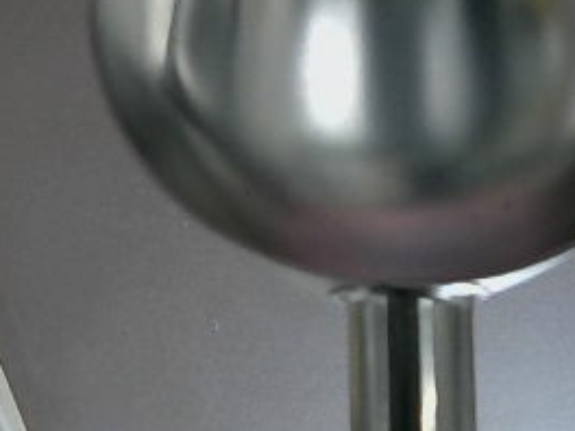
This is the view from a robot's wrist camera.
camera to the point at x=46, y=279 distance pls
Maybe 40.1 centimeters.
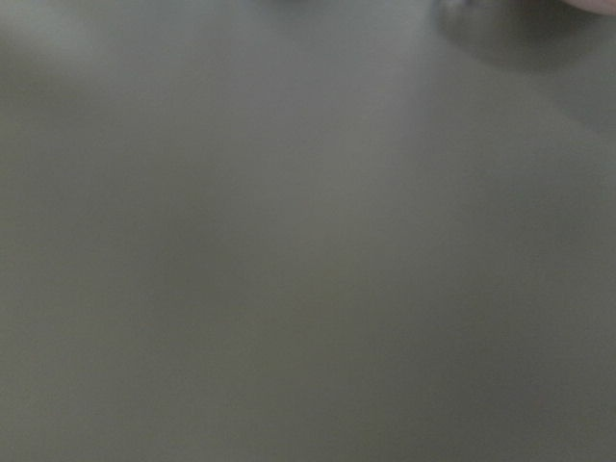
camera to the point at x=211, y=355 distance pls
Maybe 33.6 centimeters.
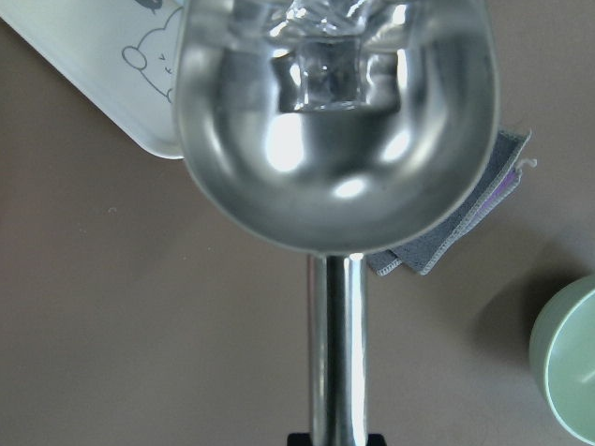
camera to the point at x=124, y=187 distance pls
Maybe 32.5 centimeters.
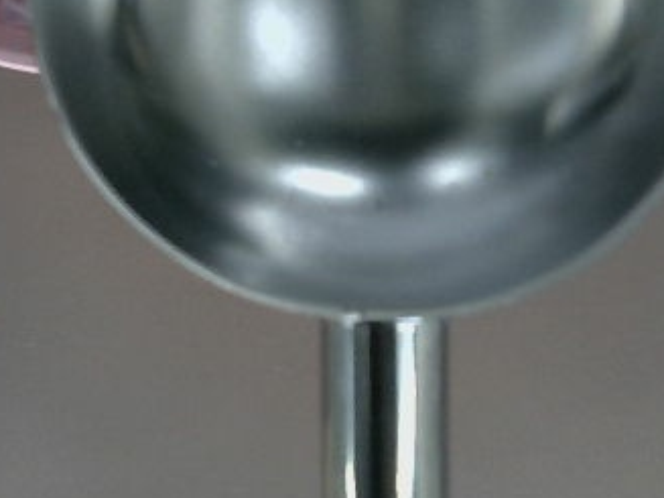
camera to the point at x=368, y=391 distance pls
Maybe 10.5 centimeters.
